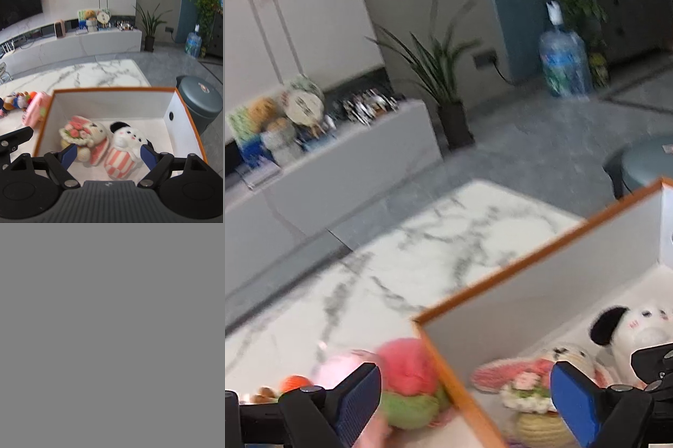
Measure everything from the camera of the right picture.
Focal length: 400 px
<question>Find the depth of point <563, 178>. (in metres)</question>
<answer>1.514 m</answer>
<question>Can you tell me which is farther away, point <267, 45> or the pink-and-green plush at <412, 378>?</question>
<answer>point <267, 45></answer>
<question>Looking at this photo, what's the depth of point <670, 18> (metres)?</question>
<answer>2.679 m</answer>
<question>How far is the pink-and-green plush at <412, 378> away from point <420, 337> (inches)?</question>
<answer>2.7 in</answer>
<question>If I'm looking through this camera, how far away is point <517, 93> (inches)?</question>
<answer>94.2 in</answer>
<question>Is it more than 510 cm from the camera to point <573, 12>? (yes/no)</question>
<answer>no</answer>
